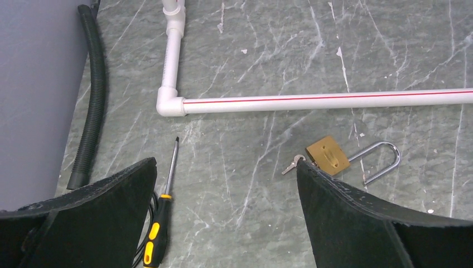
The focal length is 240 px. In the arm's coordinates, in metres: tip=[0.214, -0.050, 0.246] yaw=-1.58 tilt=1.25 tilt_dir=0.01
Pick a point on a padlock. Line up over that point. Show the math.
Padlock: at (327, 156)
Where the gripper would land: (239, 202)
Gap right in the image ≈ 0.134 m
Gap up in the image ≈ 0.067 m
Image right, in the arm's axes = (cos(yaw), sin(yaw)) = (cos(-1.58), sin(-1.58)) = (-0.009, -1.000)
Image up, in the arm's axes = (-sin(yaw), cos(yaw)) = (1.000, -0.009)
Move = gap right × image right + gap up × image up = 0.134 × (-0.009, -1.000) + 0.067 × (1.000, -0.009) = (0.066, -0.135) m
Target = tip + move = (0.214, -0.050) + (0.066, -0.135) = (0.280, -0.185) m
Distance to move = √(0.066² + (-0.135)²) = 0.150 m
Lined up already (within 0.02 m)? 0.150 ≥ 0.02, so no
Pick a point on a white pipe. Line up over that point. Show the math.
White pipe: at (173, 105)
Where the gripper would land: (239, 202)
Gap right in the image ≈ -0.111 m
Gap up in the image ≈ 0.151 m
Image right, in the arm's axes = (cos(yaw), sin(yaw)) = (cos(-1.58), sin(-1.58)) = (-0.009, -1.000)
Image up, in the arm's axes = (-sin(yaw), cos(yaw)) = (1.000, -0.009)
Move = gap right × image right + gap up × image up = -0.111 × (-0.009, -1.000) + 0.151 × (1.000, -0.009) = (0.152, 0.110) m
Target = tip + move = (0.214, -0.050) + (0.152, 0.110) = (0.366, 0.060) m
Distance to move = √(0.152² + 0.110²) = 0.188 m
Lined up already (within 0.02 m)? 0.188 ≥ 0.02, so no
